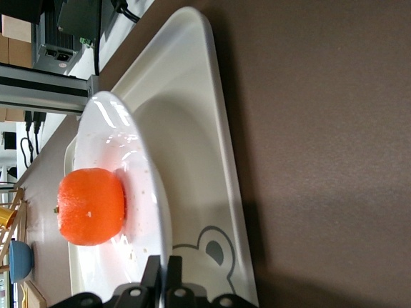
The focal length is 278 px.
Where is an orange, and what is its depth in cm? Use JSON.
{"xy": [91, 206], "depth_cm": 22.7}
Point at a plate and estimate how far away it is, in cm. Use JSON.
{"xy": [136, 172], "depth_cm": 22.1}
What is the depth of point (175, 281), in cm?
12.9
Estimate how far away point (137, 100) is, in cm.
27.1
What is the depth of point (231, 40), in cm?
17.2
